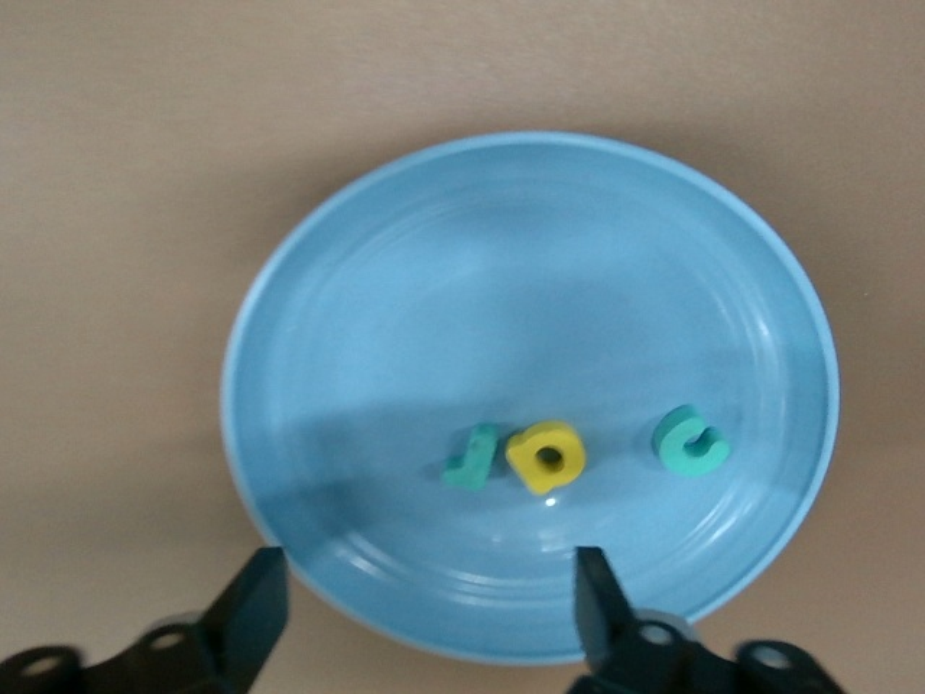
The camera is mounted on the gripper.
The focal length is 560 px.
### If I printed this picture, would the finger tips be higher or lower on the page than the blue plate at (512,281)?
lower

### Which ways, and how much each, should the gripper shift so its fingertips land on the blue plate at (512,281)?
2.5 cm right, 8.4 cm up, 2.5 cm forward

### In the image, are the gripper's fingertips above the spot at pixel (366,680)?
yes

